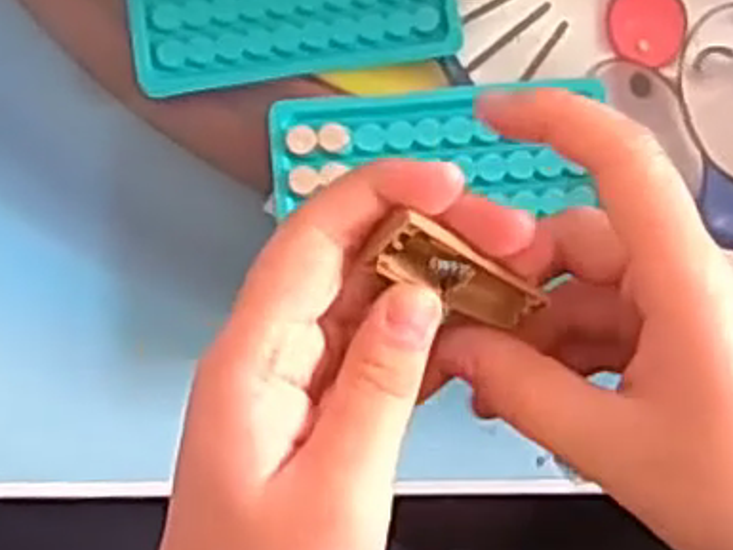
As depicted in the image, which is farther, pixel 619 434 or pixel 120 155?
pixel 120 155

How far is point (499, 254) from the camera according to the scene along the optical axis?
30.2 cm

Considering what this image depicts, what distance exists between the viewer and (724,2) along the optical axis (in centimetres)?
50.9

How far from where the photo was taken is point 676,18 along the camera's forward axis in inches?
19.93

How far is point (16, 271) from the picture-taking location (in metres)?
0.49

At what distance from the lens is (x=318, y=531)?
28.9cm

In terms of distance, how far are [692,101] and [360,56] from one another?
142mm

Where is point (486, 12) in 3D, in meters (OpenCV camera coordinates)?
(0.051, -0.111, 0.505)

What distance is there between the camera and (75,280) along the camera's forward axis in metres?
0.50

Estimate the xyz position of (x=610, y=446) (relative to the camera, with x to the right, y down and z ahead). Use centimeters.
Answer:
(6.1, 4.3, 30.2)

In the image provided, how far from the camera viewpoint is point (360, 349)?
0.30m

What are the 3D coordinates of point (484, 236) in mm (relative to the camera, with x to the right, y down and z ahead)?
(30, -10, 302)

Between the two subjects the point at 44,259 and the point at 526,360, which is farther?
the point at 44,259

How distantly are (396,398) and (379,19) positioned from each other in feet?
0.78

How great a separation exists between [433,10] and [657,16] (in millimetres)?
97

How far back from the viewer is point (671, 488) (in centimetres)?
29.7

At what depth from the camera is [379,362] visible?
0.30 m

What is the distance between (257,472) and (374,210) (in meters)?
0.07

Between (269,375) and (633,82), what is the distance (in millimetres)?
273

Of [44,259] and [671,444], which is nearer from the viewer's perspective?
[671,444]

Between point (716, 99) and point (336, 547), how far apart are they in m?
0.30
